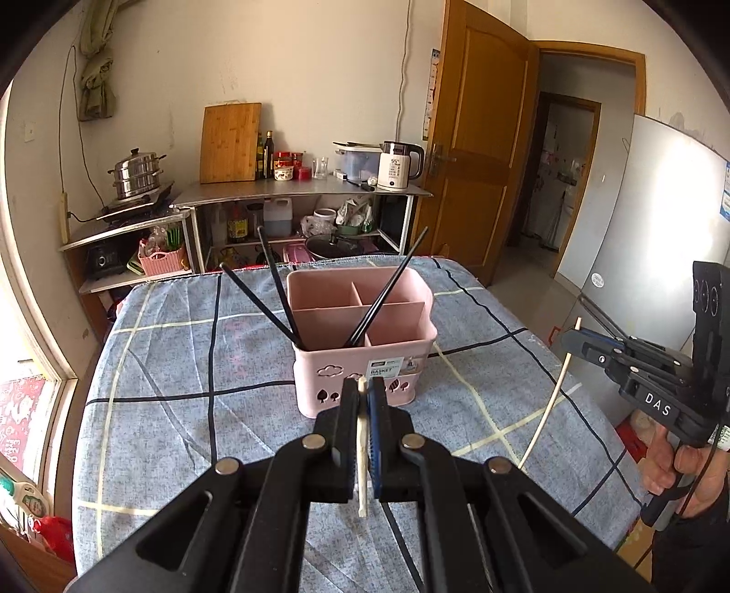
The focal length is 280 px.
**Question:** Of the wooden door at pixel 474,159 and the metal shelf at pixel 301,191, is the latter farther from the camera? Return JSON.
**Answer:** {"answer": false}

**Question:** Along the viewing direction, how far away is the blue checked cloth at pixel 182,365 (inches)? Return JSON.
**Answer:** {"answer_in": 13.1}

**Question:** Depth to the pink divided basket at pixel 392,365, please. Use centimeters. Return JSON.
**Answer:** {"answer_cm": 28.7}

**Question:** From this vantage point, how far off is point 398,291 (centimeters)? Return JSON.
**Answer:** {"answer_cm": 34.0}

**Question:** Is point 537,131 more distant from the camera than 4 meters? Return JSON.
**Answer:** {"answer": false}

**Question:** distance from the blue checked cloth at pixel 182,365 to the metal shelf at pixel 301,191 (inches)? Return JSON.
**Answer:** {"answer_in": 38.7}

